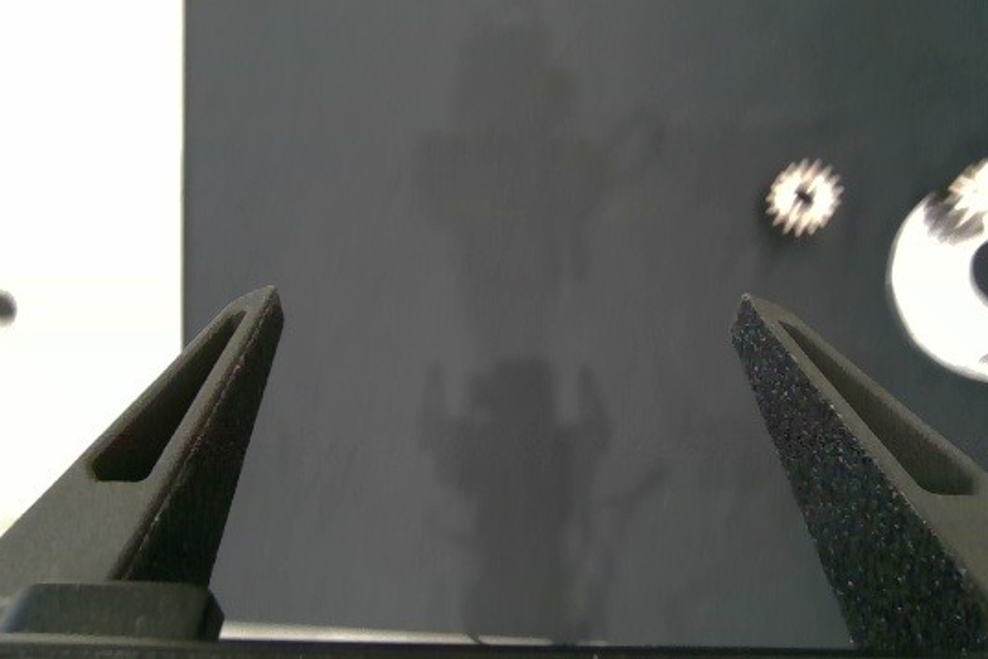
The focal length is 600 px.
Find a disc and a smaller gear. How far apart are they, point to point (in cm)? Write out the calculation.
Disc: at (937, 289), depth: about 39.2 cm
Smaller gear: at (803, 192), depth: about 38.8 cm
Difference in the image plane: about 11.2 cm
Depth difference = 39.2 - 38.8 = 0.4 cm
Total distance = sqrt(difference in the image plane^2 + depth difference^2) = sqrt(11.2^2 + 0.4^2) = 11.2 cm
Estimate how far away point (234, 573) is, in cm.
44.6
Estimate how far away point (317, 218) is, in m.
0.445
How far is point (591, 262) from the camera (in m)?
0.424
